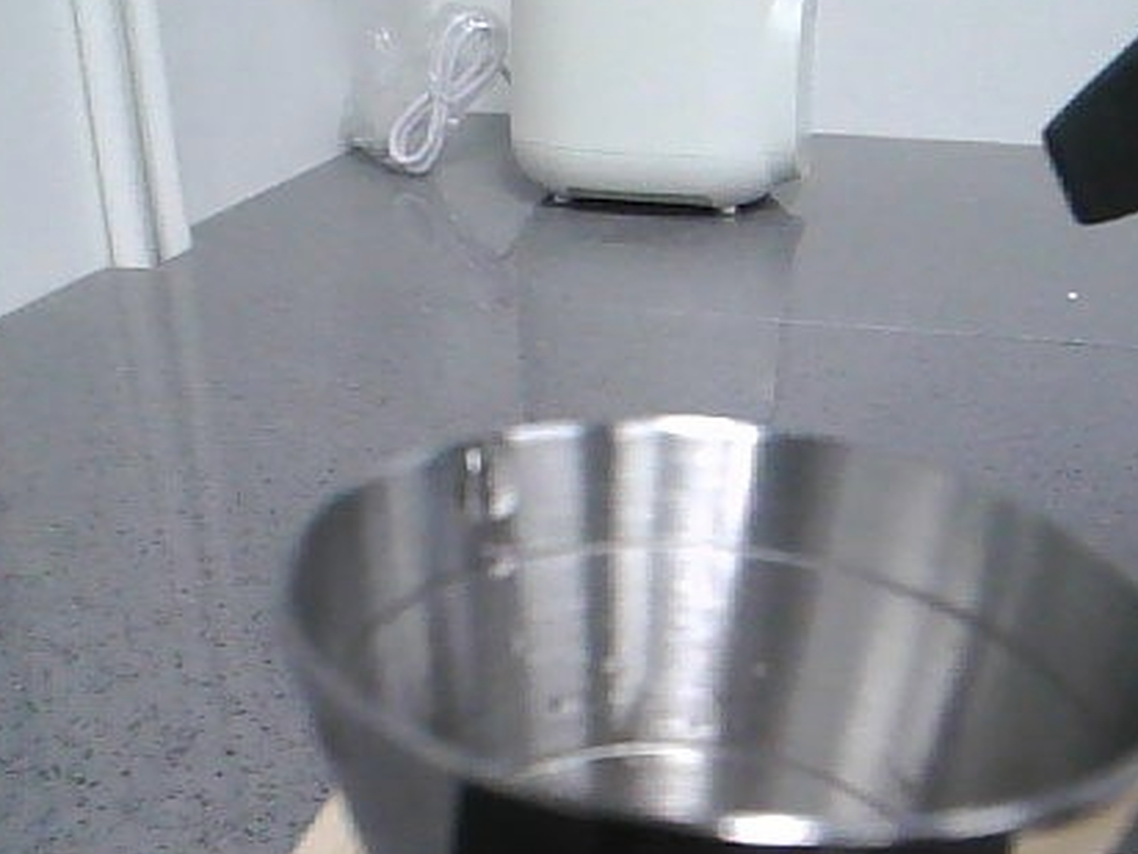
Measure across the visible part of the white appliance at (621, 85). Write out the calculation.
True span: about 20.4 cm
Edge pixels: (512, 85), (807, 85)
Span in pixels = 807 - 512 = 295 px
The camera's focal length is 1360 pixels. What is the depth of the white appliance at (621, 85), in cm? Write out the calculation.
Distance from the camera = focal length * true span / span in pixels = 1360 * 20.4 / 295 = 94.0 cm
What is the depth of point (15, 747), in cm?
37.0
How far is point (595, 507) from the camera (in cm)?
10.9
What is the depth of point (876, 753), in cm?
11.1
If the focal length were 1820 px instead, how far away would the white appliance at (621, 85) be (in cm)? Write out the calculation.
Distance from the camera = focal length * true span / span in pixels = 1820 * 20.4 / 295 = 125.9 cm
